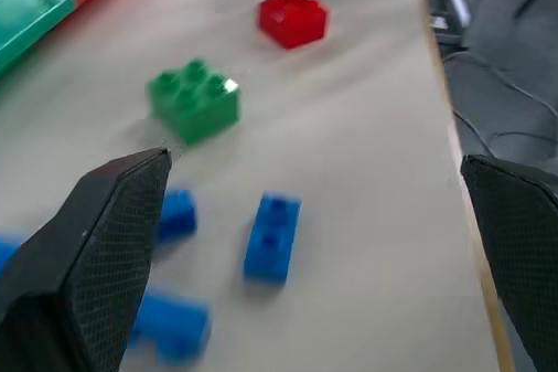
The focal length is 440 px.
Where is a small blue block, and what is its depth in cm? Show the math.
Location: (267, 261)
Edge pixels: (250, 234), (292, 242)
Apparent size = √((292 - 250)² + (242 - 234)²) = 43 px
Actual size ≈ 1.6 cm
Distance from the camera = focal length × actual size / apparent size = 440 × 1.6 / 43 = 16.4 cm
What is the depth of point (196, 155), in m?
0.192
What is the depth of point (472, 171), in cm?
9.7
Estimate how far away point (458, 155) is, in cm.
19.8
